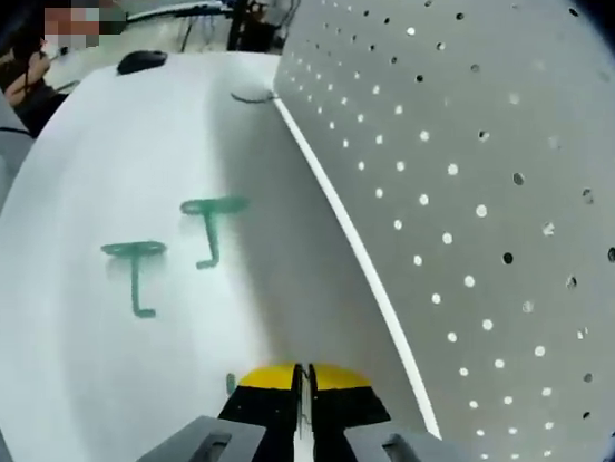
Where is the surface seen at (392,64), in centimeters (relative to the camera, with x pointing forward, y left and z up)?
(11.8, -5.5, 10.9)

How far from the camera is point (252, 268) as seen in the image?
0.15m

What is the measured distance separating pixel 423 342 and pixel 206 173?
20.5 cm

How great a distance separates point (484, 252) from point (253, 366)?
0.446 ft

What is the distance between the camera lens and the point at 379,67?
12.8cm

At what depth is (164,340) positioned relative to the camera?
104mm

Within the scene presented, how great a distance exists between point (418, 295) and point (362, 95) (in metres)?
0.14

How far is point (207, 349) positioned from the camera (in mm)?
111

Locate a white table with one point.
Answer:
[88, 345]

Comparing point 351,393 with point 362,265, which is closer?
point 351,393

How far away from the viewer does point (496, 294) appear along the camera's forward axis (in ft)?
0.28

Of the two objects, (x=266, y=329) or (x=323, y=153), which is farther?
(x=323, y=153)

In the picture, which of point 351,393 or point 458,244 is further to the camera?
point 458,244

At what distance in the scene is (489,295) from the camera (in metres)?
0.09

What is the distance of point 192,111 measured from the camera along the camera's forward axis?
0.736 feet

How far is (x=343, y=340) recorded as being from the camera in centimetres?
13.9

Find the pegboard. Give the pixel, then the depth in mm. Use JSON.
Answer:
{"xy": [478, 200], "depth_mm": 92}

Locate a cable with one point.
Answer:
(245,100)

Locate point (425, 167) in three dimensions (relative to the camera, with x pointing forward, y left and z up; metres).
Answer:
(0.118, -0.066, 0.037)

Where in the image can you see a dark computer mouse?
(144, 59)

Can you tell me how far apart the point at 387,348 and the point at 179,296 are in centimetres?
14.2
